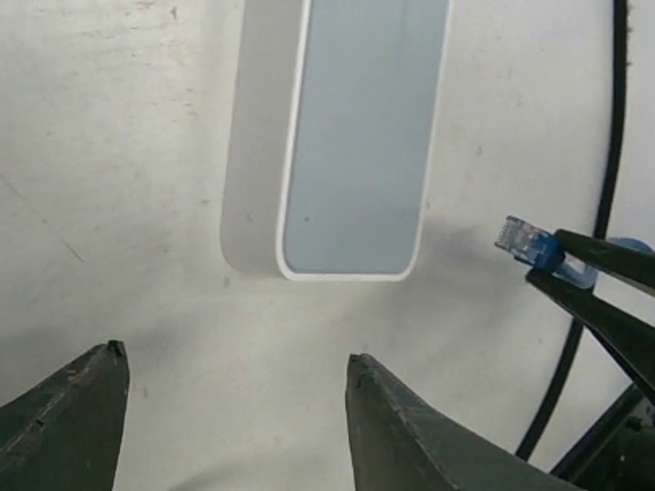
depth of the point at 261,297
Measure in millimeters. I'd say 215 mm.
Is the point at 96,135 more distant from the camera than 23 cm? no
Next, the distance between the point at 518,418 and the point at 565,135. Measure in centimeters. Around 15 cm.
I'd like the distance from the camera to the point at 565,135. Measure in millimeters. I'd say 369 mm.
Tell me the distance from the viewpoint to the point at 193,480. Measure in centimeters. Approximately 20 cm.
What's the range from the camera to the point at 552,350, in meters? Somewhere near 0.40 m.
